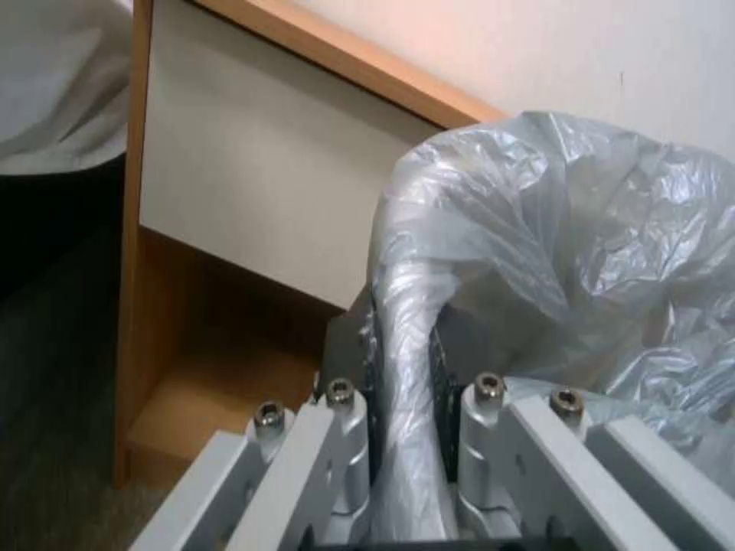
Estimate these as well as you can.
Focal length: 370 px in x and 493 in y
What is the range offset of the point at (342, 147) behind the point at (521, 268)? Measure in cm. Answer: 14.7 cm
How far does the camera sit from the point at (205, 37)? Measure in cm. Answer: 28.7 cm
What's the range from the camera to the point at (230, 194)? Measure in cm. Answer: 33.0 cm
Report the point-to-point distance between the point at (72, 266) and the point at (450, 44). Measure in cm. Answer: 49.5 cm
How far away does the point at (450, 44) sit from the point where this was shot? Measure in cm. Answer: 38.9 cm
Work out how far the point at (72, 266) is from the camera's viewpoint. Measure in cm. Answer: 46.7 cm
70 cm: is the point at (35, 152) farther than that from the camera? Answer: no
